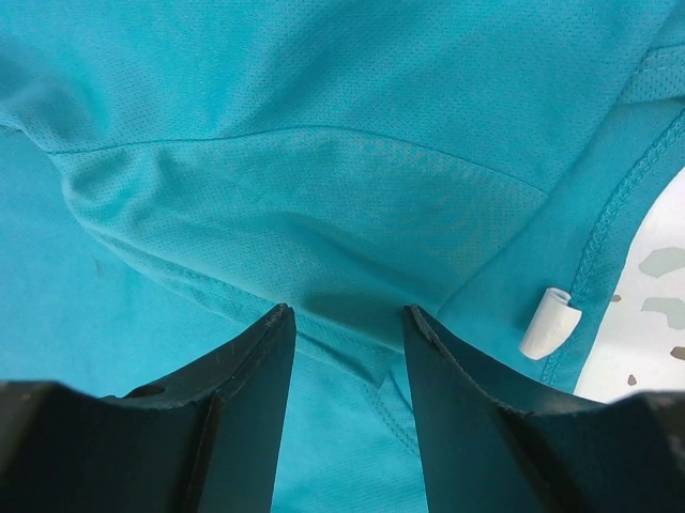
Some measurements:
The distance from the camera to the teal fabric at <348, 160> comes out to 15.2 centimeters.
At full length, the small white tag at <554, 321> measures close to 2.7 centimeters.
